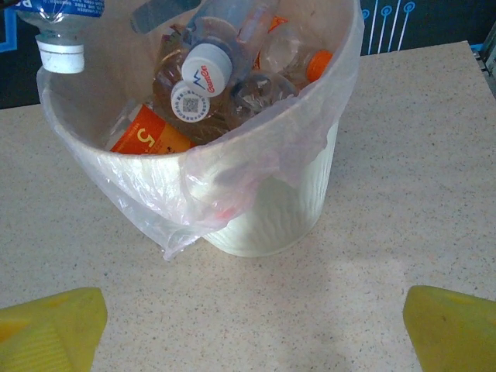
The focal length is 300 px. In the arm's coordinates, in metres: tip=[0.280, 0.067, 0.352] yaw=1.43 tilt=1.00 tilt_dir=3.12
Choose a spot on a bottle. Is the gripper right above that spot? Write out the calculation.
Bottle: at (59, 19)
Where the gripper would land: (305, 349)
Offset right in the picture ≈ -0.135 m
Offset up in the picture ≈ 0.193 m
Picture right, in the arm's axes = (cos(yaw), sin(yaw)) = (cos(1.43), sin(1.43)) = (0.140, 0.990)
Picture up, in the arm's axes = (-sin(yaw), cos(yaw)) = (-0.990, 0.140)
Move = offset right * picture right + offset up * picture up = -0.135 * (0.140, 0.990) + 0.193 * (-0.990, 0.140) = (-0.210, -0.107) m
Goal = tip + move = (0.280, 0.067) + (-0.210, -0.107) = (0.070, -0.040) m
Length of the move = sqrt((-0.210)^2 + (-0.107)^2) = 0.236 m
Lined up (within 0.02 m)? 0.236 >= 0.02, so no
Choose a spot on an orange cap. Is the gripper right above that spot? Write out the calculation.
Orange cap: at (319, 62)
Where the gripper would land: (305, 349)
Offset right in the picture ≈ 0.047 m
Offset up in the picture ≈ 0.219 m
Picture right, in the arm's axes = (cos(yaw), sin(yaw)) = (cos(1.43), sin(1.43)) = (0.140, 0.990)
Picture up, in the arm's axes = (-sin(yaw), cos(yaw)) = (-0.990, 0.140)
Move = offset right * picture right + offset up * picture up = 0.047 * (0.140, 0.990) + 0.219 * (-0.990, 0.140) = (-0.210, 0.077) m
Goal = tip + move = (0.280, 0.067) + (-0.210, 0.077) = (0.070, 0.144) m
Length of the move = sqrt((-0.210)^2 + 0.077^2) = 0.224 m
Lined up (within 0.02 m)? 0.224 >= 0.02, so no
